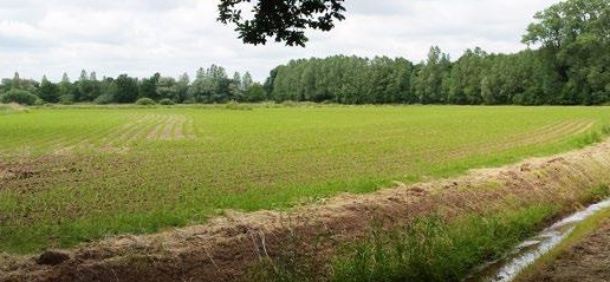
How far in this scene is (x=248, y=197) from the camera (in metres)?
16.5

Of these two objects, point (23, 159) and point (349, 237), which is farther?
point (23, 159)

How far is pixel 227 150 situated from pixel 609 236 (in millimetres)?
20417

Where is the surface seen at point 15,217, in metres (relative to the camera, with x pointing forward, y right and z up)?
(13.95, -6.17, -1.64)

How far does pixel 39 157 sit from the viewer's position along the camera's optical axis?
1094 inches

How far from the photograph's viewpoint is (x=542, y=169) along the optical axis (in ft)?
72.5

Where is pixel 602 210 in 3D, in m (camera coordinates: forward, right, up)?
(18.58, 8.36, -1.96)

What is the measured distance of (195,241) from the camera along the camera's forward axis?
1176cm

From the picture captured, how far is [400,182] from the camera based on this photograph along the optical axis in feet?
62.3

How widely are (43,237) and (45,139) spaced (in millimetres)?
28810

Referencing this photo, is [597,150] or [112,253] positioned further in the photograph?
[597,150]

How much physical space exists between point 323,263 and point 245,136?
29.3 metres

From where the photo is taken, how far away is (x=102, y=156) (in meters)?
28.3

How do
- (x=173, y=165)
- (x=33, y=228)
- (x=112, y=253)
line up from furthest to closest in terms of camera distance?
(x=173, y=165), (x=33, y=228), (x=112, y=253)

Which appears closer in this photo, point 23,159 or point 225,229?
point 225,229

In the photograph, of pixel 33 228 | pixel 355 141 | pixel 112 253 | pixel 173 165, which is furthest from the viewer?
pixel 355 141

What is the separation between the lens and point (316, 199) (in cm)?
1594

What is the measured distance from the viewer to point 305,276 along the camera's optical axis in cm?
1088

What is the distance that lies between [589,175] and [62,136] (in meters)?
31.8

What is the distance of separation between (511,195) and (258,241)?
937 cm

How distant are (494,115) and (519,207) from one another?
5455cm

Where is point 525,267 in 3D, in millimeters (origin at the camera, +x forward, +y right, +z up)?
(13205, 4419, -2537)

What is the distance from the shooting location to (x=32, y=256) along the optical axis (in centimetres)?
1053
